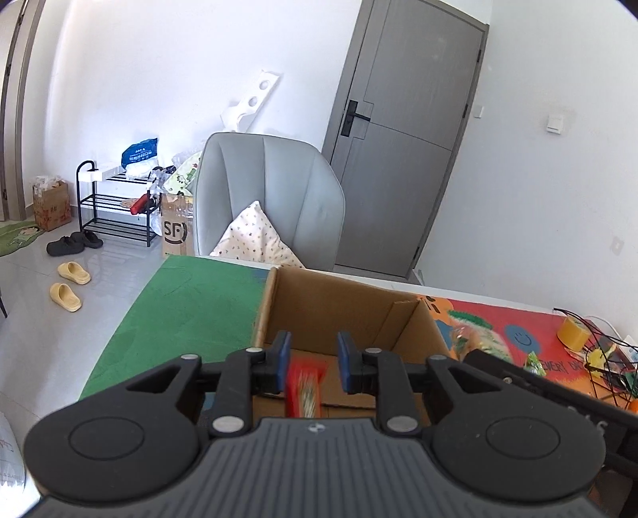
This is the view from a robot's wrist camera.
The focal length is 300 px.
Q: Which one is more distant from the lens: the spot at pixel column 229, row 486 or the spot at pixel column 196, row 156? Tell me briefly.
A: The spot at pixel column 196, row 156 is further.
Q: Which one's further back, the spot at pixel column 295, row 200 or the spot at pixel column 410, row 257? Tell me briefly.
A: The spot at pixel column 410, row 257 is farther.
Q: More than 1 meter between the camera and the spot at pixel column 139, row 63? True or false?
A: true
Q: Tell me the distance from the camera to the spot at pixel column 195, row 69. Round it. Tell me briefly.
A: It's roughly 1.4 meters from the lens.
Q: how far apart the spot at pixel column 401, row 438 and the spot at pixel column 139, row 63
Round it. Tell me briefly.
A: I get 2.2 meters.
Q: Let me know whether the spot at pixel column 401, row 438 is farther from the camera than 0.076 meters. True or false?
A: false
